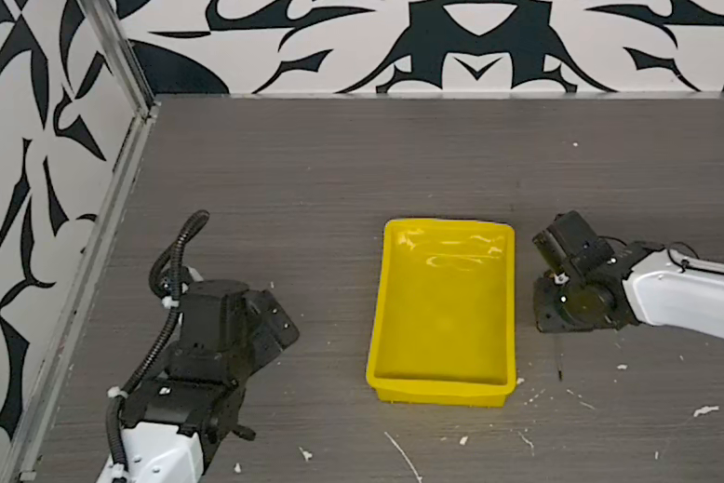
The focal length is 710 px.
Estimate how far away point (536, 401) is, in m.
0.90
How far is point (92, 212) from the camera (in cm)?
113.1
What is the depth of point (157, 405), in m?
0.59
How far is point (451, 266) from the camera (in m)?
1.02
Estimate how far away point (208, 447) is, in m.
0.60
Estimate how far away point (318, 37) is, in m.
1.19
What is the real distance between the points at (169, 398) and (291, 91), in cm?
75.8
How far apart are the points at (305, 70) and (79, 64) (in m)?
0.35
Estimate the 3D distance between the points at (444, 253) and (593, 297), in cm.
35.8
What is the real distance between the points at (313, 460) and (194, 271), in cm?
27.1
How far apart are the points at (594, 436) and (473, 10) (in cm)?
66.9
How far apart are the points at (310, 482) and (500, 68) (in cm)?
72.2
